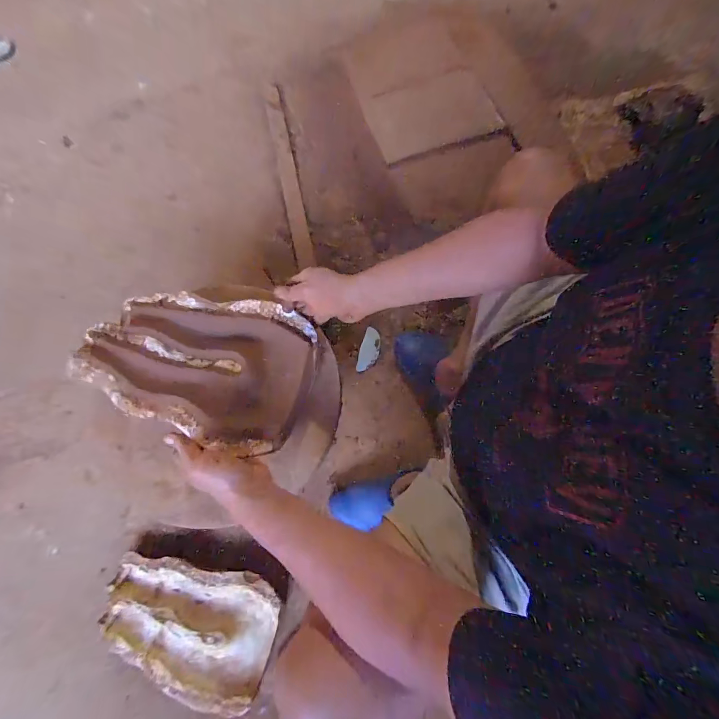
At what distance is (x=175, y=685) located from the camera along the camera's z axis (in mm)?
654

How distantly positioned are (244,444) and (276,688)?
0.548 m

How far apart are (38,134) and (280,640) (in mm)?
1563

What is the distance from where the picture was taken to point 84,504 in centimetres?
80.1

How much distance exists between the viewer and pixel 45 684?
707mm

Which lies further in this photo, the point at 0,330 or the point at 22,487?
the point at 0,330

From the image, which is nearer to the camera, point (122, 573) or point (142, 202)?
point (122, 573)

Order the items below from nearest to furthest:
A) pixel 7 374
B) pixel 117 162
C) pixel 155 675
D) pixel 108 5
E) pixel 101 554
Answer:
pixel 155 675, pixel 101 554, pixel 7 374, pixel 117 162, pixel 108 5

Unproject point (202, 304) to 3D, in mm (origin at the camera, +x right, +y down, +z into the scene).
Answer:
(-251, -88, 569)

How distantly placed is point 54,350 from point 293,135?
0.905 metres

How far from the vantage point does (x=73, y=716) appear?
2.249 feet

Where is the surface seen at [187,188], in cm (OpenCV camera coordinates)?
(-52.2, -51.9, 107.6)

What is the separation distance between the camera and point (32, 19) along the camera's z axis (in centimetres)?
140.5

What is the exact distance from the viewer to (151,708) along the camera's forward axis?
2.189ft

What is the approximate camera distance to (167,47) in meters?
1.494

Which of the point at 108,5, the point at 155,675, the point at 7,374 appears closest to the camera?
the point at 155,675

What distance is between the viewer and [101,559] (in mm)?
764

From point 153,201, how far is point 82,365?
770 mm

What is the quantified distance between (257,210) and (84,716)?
4.175 feet

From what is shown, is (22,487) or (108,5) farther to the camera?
(108,5)

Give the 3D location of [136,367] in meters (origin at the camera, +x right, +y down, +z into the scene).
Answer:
(-0.333, 0.012, 0.531)

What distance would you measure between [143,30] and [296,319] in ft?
5.734

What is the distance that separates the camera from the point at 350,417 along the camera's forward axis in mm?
854
